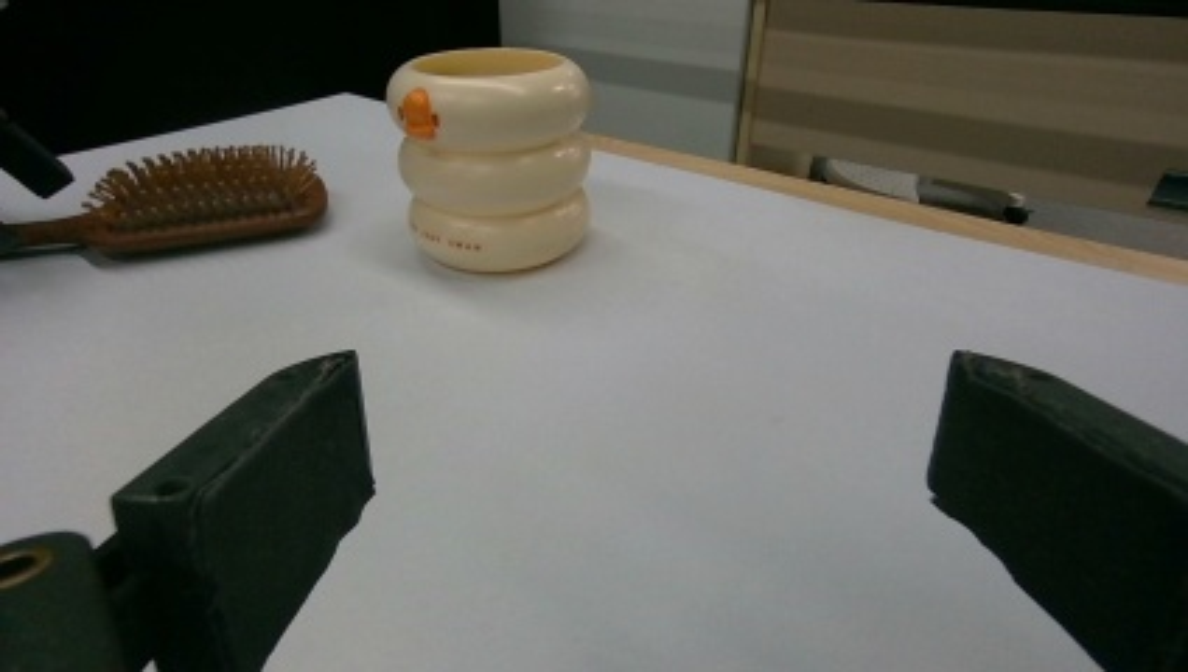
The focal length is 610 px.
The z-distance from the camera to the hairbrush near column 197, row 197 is 35 cm.
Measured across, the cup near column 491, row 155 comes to 10 cm.
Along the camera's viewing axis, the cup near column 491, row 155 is 29 cm out.
